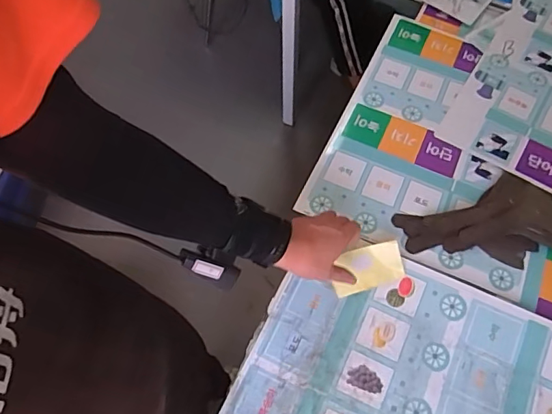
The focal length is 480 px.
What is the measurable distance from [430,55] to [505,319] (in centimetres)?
56.2

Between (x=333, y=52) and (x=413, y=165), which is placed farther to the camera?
(x=333, y=52)

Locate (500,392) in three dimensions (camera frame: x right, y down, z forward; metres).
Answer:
(0.315, 0.260, 0.657)

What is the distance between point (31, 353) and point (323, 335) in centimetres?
43.8

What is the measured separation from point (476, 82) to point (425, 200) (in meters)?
0.32

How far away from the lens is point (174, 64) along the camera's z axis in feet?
6.79

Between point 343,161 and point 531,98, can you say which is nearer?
point 343,161

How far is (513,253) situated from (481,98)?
0.34 m

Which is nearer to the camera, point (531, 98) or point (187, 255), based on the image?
point (187, 255)

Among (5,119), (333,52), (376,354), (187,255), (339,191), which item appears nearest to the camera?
(5,119)

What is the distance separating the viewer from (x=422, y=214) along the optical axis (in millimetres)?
794

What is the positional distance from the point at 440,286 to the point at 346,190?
0.22 metres

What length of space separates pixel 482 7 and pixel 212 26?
116.1cm

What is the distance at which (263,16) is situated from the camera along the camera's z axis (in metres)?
1.77

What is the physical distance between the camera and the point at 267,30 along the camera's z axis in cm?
180.2

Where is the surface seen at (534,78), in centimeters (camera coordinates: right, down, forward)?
(53.6, -26.5, 95.4)

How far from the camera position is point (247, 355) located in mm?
684

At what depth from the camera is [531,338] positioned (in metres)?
0.68

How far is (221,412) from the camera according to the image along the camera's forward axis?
65.3cm

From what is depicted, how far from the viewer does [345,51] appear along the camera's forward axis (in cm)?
168.0

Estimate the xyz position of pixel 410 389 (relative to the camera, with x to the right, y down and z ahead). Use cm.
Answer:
(18.8, 25.4, 66.1)

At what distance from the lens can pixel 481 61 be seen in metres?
0.97

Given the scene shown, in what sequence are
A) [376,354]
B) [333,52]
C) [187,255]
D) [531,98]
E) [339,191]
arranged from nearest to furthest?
[187,255] < [376,354] < [339,191] < [531,98] < [333,52]
